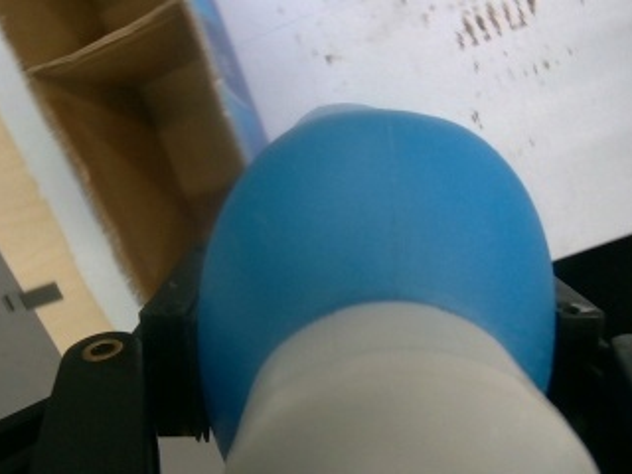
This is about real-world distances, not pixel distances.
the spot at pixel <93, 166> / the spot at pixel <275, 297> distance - 24.0 centimeters
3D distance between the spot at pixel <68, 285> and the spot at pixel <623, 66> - 58.6 centimeters
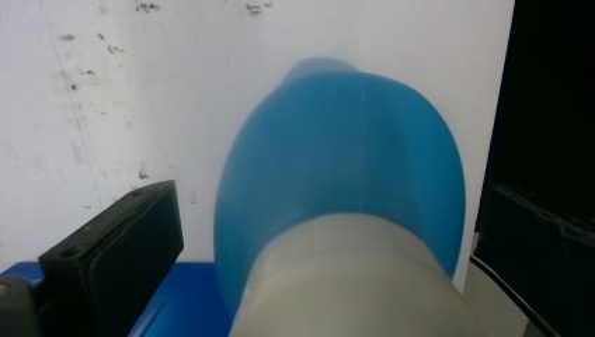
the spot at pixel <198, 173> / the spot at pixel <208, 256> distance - 7.3 centimeters
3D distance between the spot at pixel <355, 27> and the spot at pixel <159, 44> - 12.9 centimeters
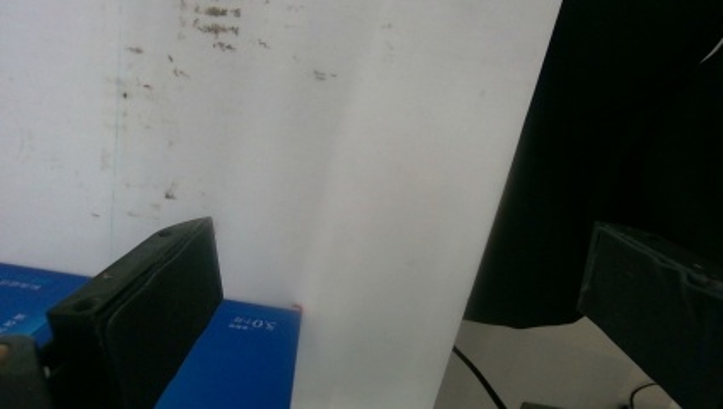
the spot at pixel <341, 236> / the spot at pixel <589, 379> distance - 122.2 centimeters
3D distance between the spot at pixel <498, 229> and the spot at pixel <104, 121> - 39.3 centimeters
